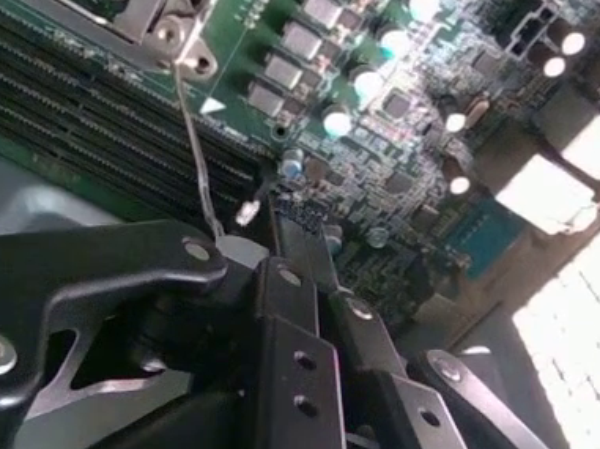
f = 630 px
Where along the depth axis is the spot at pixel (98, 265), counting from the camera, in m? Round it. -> approx. 0.09 m
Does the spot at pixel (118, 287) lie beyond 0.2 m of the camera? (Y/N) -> N
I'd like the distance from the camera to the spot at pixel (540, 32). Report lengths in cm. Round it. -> approx. 18 cm
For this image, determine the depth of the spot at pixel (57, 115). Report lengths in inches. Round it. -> approx. 8 in
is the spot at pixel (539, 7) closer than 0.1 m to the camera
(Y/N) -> N
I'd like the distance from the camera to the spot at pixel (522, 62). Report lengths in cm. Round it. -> approx. 20 cm
